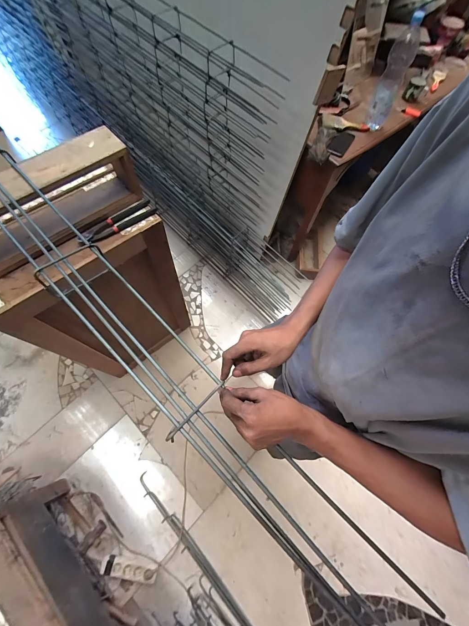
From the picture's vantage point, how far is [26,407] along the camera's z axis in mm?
1346

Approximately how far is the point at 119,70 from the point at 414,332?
195.9 centimetres

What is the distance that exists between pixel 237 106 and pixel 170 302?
773 mm

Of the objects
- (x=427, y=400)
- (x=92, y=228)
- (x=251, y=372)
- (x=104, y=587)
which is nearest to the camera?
(x=427, y=400)

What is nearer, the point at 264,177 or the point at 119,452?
the point at 264,177

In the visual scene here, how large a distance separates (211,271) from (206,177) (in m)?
0.587

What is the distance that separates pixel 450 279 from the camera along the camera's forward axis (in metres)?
0.208

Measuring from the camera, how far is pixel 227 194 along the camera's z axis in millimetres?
1409

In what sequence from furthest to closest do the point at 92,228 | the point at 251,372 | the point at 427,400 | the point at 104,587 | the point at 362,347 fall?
the point at 104,587
the point at 92,228
the point at 251,372
the point at 362,347
the point at 427,400

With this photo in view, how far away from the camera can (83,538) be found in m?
1.144

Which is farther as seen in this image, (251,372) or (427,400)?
(251,372)

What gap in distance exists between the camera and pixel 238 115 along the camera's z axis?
36.61 inches

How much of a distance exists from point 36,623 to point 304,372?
1103 millimetres

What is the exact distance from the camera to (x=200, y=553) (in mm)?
1163

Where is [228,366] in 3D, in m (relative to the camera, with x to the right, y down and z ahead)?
(-0.009, 0.084, 0.398)

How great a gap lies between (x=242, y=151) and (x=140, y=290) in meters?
0.744

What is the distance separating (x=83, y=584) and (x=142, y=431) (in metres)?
0.547

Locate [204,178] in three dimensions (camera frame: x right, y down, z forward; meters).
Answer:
(-0.163, -0.717, 1.346)

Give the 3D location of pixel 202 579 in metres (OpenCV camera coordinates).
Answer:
(-0.143, 1.192, 1.142)

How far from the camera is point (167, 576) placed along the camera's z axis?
111.2 cm

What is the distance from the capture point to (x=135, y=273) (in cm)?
83.4

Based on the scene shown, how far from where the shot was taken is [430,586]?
1234mm

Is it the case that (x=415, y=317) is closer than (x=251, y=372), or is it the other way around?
(x=415, y=317)
